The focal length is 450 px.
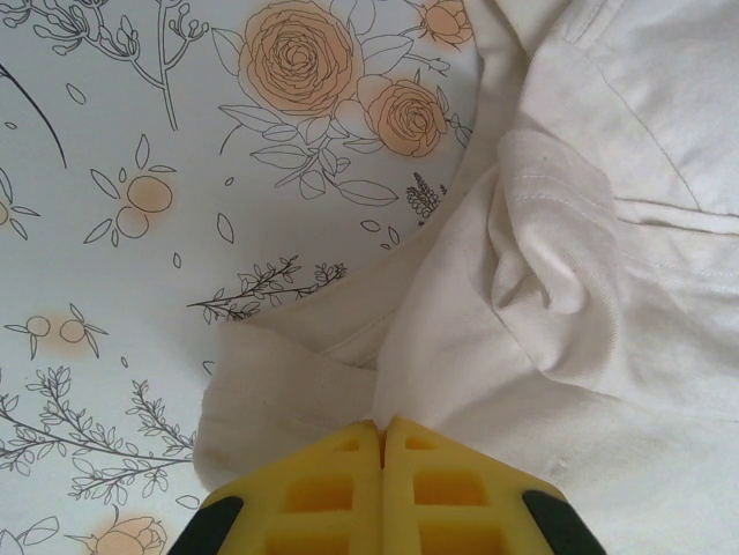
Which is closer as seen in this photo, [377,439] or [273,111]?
[377,439]

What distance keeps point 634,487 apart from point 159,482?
16.2 cm

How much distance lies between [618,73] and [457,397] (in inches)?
5.26

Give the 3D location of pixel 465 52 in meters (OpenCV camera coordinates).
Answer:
(0.034, -0.082, 0.162)

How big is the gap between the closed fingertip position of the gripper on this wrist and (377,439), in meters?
0.01

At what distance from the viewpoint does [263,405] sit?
0.444ft

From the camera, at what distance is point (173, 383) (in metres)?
0.14

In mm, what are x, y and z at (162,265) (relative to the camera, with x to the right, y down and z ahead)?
(-65, -4, 138)

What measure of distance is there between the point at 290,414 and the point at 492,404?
63 mm

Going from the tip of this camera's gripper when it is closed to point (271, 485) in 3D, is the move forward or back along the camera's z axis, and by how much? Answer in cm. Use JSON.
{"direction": "back", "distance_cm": 2.7}

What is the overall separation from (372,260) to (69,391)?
0.329ft

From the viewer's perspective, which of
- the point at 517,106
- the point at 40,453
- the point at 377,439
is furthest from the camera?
the point at 517,106

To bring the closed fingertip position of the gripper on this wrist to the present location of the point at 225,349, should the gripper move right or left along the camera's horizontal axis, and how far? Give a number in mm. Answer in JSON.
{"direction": "left", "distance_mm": 48}

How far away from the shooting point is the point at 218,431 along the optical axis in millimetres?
132

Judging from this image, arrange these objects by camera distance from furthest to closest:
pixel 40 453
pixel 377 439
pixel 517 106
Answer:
pixel 517 106
pixel 40 453
pixel 377 439

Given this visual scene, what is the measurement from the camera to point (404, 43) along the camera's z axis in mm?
157

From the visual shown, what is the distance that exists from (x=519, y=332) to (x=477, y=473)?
3.11 inches

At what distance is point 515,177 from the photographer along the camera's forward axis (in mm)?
142

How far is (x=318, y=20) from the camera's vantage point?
14.9 centimetres

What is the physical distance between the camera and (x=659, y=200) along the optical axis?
17.5 cm

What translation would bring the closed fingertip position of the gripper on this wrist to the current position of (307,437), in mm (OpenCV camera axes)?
(-21, 13, 41)

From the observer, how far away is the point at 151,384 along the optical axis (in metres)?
0.14

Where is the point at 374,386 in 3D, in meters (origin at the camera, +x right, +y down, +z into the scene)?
(0.000, 0.035, 0.144)

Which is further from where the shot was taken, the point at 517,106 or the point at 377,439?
the point at 517,106

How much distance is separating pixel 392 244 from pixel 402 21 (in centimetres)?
7.8

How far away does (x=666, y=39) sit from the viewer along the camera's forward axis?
16.8 centimetres

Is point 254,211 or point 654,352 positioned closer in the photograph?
point 254,211
